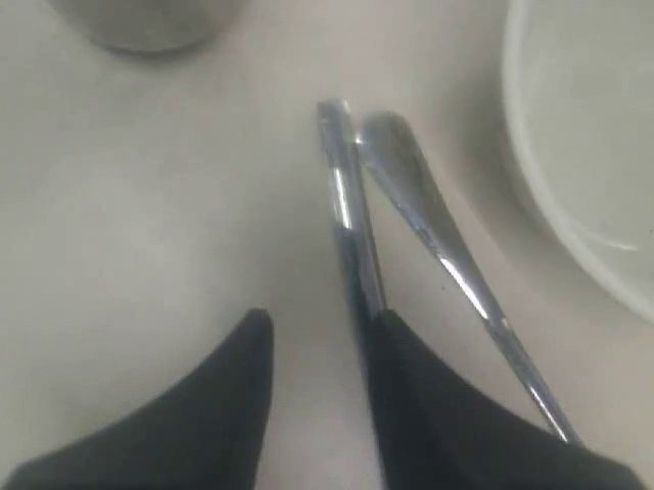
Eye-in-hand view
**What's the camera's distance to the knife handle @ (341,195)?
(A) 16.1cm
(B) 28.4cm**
A

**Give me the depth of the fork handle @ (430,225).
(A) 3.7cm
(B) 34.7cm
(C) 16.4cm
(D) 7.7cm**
C

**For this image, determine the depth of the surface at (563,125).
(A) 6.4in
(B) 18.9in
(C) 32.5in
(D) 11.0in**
A

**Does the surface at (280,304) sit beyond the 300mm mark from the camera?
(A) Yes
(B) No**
B

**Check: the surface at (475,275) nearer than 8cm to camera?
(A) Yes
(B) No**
B

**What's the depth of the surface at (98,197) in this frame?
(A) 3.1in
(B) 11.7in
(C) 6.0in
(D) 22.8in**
C

